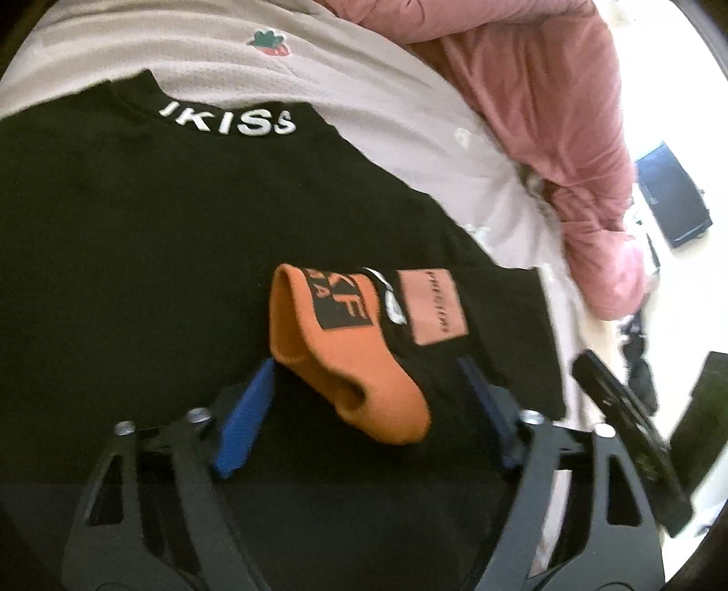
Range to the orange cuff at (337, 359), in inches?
3.8 inches
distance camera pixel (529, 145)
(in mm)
405 millimeters
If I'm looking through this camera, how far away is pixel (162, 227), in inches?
3.9 inches
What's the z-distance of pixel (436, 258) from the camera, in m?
0.198 meters
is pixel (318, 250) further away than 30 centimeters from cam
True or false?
false
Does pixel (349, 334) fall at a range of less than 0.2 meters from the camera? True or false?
true
